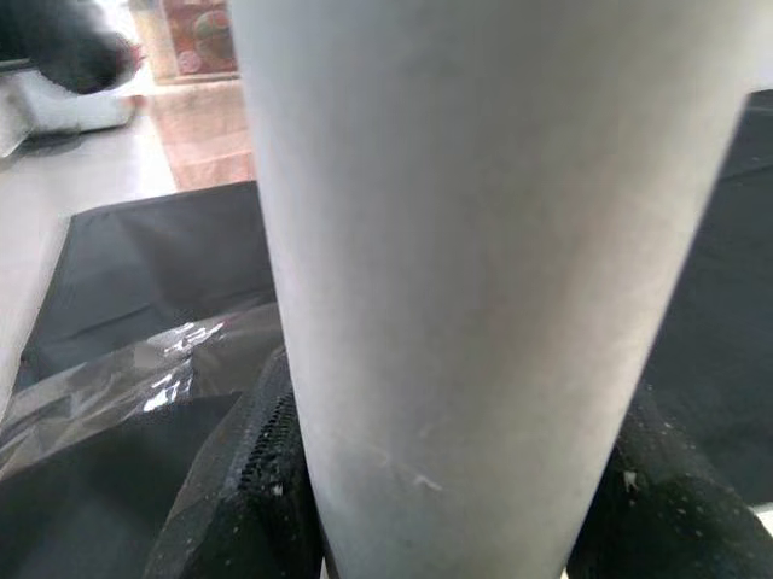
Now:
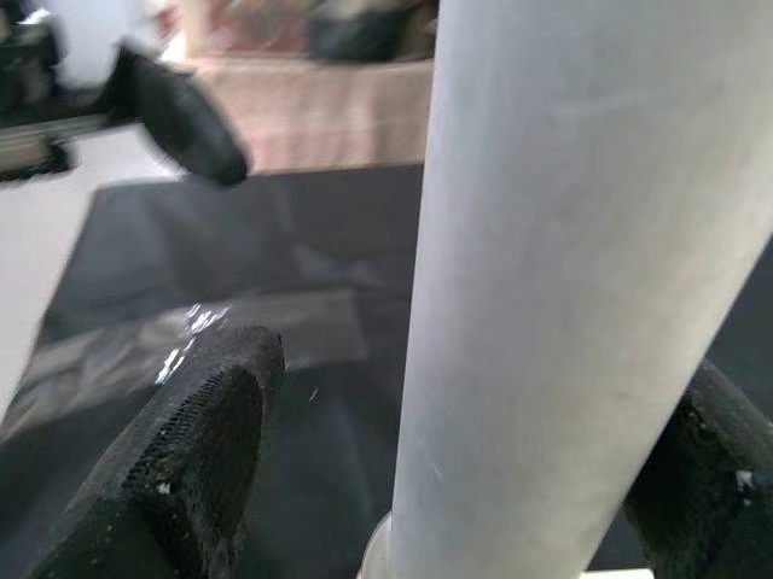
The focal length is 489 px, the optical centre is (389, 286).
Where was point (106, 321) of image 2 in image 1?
[91, 352]
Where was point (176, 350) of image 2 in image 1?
[171, 373]
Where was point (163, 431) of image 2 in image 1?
on the gripper
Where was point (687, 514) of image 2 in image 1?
on the gripper
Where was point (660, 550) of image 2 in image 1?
on the gripper
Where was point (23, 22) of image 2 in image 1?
out of view
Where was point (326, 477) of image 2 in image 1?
hidden
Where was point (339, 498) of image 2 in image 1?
hidden
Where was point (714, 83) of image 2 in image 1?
out of view
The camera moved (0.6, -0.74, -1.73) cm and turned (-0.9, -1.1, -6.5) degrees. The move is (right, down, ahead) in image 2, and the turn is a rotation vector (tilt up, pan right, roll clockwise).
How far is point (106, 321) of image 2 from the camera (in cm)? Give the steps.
Match in image 1: (91, 352)
Lens distortion: small
Corrected for the turn = (91, 352) rotated by (0.9, 1.1, 6.5) degrees = (99, 310)
Disparity in y = 310 - 321 = -11 px
Pixels from centre = 310 - 286 = 24 px
Depth = (focal length * move down - pixels from centre * move ahead) / disparity = (489 * (-0.74) - 24 * (-1.73)) / (-11) = (-361.86 - (-41.52)) / (-11) = -320.34 / (-11) = 29.1 cm
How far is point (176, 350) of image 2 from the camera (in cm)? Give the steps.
Match in image 1: (171, 373)
Lens distortion: small
Corrected for the turn = (171, 373) rotated by (0.9, 1.1, 6.5) degrees = (175, 340)
Disparity in y = 340 - 350 = -10 px
Pixels from centre = 340 - 286 = 54 px
Depth = (focal length * move down - pixels from centre * move ahead) / disparity = (489 * (-0.74) - 54 * (-1.73)) / (-10) = (-361.86 - (-93.42)) / (-10) = -268.44 / (-10) = 26.8 cm
